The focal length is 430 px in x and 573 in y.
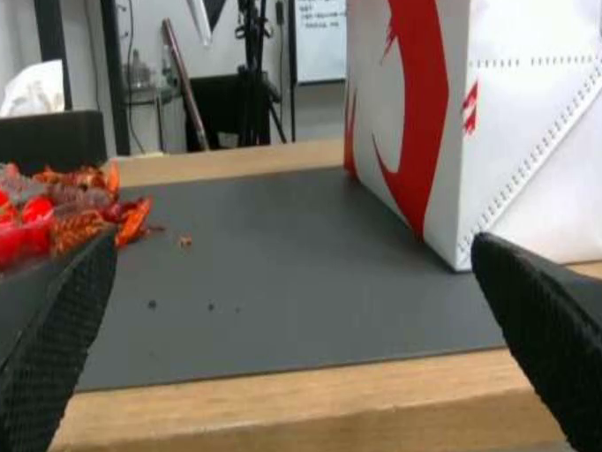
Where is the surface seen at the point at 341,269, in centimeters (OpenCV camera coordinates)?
(2.7, 2.3, 30.4)

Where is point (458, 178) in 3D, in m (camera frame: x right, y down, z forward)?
(0.090, -0.020, 0.258)

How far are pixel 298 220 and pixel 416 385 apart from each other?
21.7 centimetres

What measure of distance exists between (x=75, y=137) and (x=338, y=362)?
624 mm

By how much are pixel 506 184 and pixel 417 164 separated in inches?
2.84

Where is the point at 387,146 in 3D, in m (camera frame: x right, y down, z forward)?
(0.072, -0.049, 0.372)

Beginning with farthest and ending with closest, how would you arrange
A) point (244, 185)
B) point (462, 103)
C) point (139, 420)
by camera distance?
point (244, 185), point (462, 103), point (139, 420)

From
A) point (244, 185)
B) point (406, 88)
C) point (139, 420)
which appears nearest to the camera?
point (139, 420)

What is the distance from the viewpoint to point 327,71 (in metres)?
2.609

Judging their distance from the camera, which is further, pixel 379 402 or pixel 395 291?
pixel 395 291

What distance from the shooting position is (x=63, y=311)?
8.4 centimetres

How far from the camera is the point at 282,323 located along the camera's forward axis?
0.242 meters

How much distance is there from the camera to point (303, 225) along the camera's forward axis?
1.259ft

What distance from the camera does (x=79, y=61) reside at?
40.12 inches

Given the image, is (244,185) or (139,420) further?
(244,185)

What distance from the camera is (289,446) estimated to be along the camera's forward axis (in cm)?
18.0

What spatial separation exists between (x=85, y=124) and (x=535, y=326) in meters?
0.719

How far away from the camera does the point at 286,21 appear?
101.31 inches

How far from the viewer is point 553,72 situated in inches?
9.55

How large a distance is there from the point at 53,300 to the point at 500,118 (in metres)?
0.235

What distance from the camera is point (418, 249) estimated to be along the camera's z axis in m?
0.329

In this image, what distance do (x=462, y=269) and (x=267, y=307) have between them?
0.125 metres
